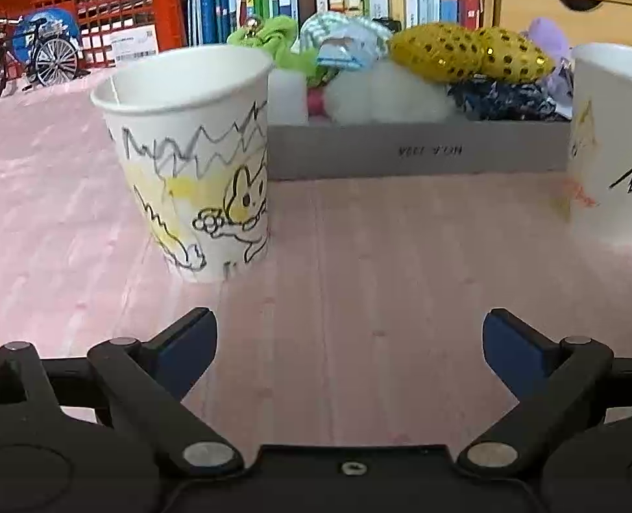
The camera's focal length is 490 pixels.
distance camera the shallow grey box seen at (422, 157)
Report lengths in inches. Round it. Roughly 11 inches from the viewpoint.
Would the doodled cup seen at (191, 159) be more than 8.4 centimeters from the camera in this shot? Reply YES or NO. YES
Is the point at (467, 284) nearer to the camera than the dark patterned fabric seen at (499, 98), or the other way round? The closer one is the point at (467, 284).
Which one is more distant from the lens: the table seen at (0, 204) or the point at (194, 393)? My answer is the table seen at (0, 204).
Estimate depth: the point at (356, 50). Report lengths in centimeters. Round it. I'd estimate 32 centimeters.
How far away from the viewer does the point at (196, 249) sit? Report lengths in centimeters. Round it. Around 20 centimeters.
